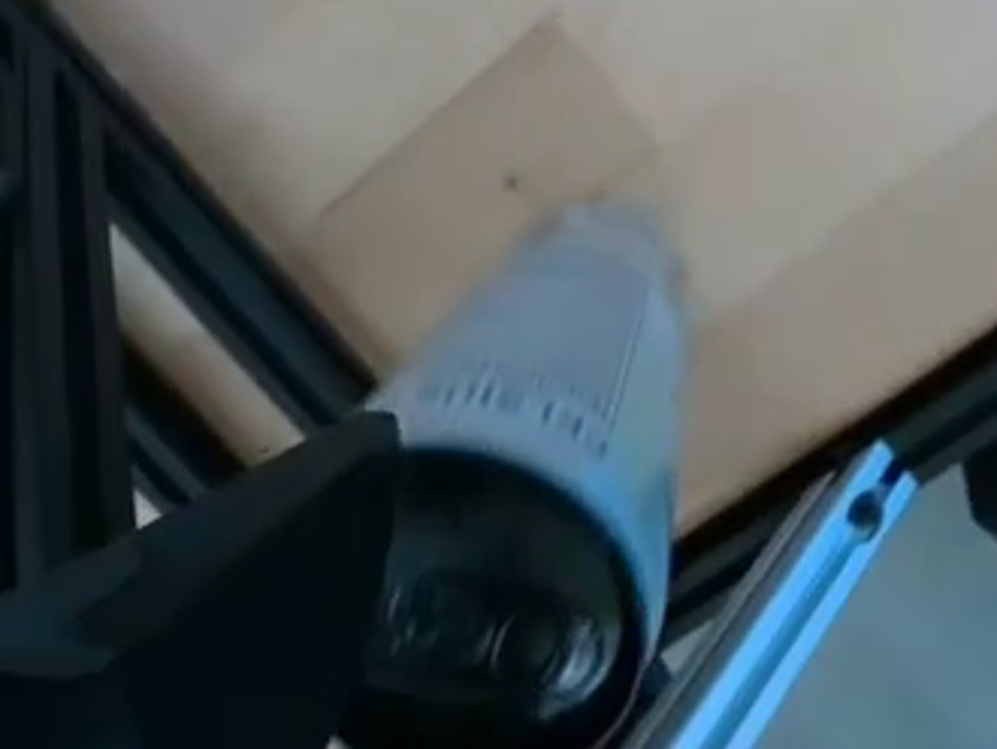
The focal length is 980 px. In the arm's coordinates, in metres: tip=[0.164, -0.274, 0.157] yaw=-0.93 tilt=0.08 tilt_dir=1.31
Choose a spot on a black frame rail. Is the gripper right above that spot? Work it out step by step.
Black frame rail: pixel (34, 246)
Where the gripper would land: (686, 177)
Gap right in the image ~ -0.149 m
Gap up in the image ~ -0.005 m
Image right, in the arm's axes = (cos(yaw), sin(yaw)) = (cos(-0.93), sin(-0.93)) = (0.598, -0.802)
Image up, in the arm's axes = (-sin(yaw), cos(yaw)) = (0.802, 0.598)
Move = gap right * image right + gap up * image up = -0.149 * (0.598, -0.802) + (-0.005) * (0.802, 0.598) = (-0.093, 0.117) m
New position = tip + move = (0.164, -0.274) + (-0.093, 0.117) = (0.071, -0.157) m
Distance to move = sqrt((-0.093)**2 + 0.117**2) = 0.149 m
Lined up (within 0.02 m)? 0.149 >= 0.02, so no
